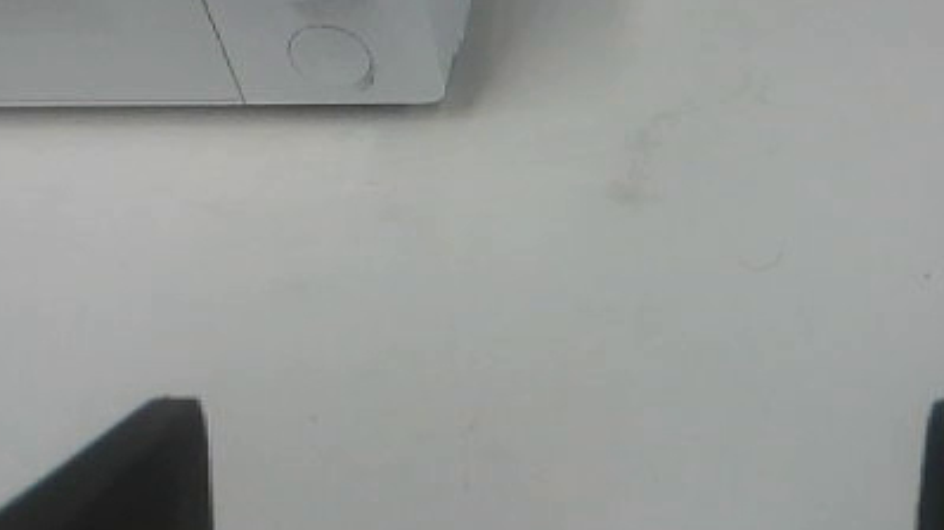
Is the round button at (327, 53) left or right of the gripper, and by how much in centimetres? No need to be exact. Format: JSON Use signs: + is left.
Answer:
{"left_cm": 10}
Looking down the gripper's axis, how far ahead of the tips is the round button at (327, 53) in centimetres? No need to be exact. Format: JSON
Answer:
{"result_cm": 40}
